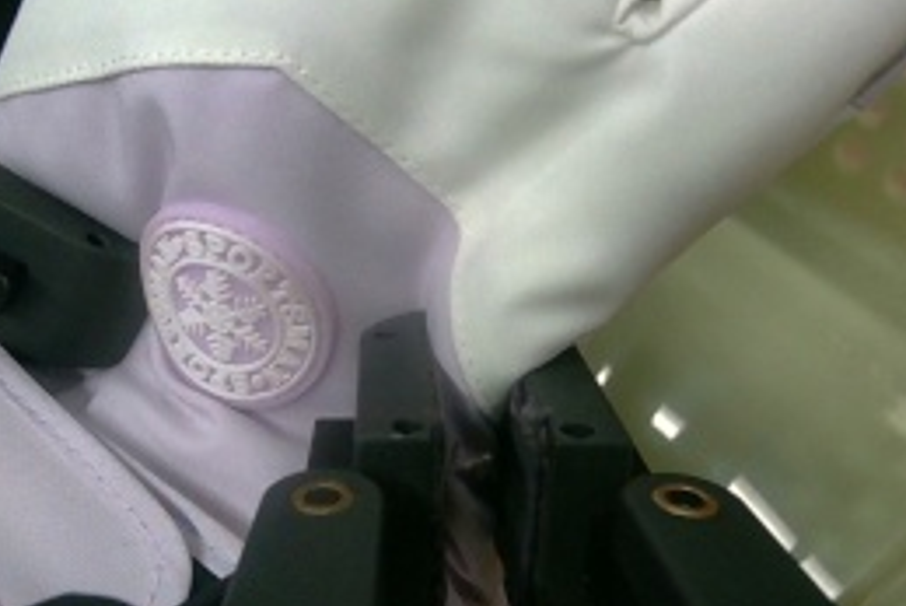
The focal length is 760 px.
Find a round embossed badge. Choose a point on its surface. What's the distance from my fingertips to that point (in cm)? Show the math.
Where the fingertips would meet: pixel (443, 390), depth ≈ 11.2 cm
Round embossed badge: pixel (239, 303), depth ≈ 9.7 cm
Forward = object depth - fingertip depth = 9.7 - 11.2 = -1.5 cm
Right of the fingertips ≈ -2.7 cm
Down from the fingertips ≈ -1.2 cm
Straight-line distance = √(forward² + right² + down²) = √((-1.5)² + (-2.7)² + (-1.2)²) = 3.3 cm
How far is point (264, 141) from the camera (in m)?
0.09
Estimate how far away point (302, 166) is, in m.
0.09
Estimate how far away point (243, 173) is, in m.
0.09
